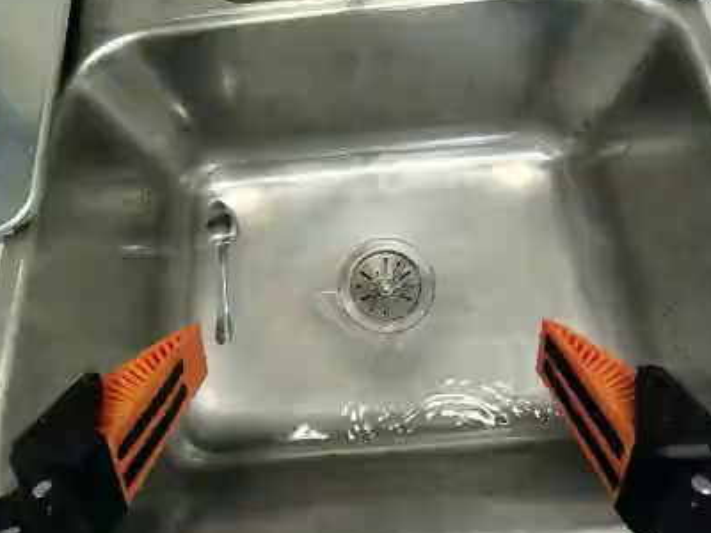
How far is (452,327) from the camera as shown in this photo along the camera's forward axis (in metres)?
0.50

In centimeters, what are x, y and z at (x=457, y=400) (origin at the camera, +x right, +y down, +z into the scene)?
(11.2, 14.6, 47.6)

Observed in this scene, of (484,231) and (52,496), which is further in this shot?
(484,231)

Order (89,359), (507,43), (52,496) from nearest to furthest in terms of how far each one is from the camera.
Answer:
(52,496)
(89,359)
(507,43)

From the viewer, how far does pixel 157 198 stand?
1.569 ft

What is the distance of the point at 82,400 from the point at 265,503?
11.02 inches

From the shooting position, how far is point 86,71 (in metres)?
0.37

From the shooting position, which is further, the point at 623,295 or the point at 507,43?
the point at 623,295

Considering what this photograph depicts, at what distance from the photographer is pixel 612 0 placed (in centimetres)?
35.6

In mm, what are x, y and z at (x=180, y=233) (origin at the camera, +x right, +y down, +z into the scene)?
(-211, -41, 516)

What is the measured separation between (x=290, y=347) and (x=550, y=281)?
1.036 feet

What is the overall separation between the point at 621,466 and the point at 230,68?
437 mm

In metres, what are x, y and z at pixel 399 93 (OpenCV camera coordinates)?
(0.048, -0.194, 0.459)

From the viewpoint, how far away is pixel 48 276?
338 millimetres

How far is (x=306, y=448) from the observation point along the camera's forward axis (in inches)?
18.39

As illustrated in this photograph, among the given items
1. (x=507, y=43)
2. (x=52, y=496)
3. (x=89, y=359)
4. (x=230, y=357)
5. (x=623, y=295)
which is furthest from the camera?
(x=230, y=357)

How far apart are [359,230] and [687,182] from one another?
336mm

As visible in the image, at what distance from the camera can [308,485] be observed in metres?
0.39

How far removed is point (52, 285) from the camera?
341mm

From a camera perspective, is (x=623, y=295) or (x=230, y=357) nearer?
(x=623, y=295)

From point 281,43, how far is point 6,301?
310 millimetres

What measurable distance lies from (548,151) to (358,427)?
40.1 centimetres

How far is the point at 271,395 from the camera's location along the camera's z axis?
0.49 meters
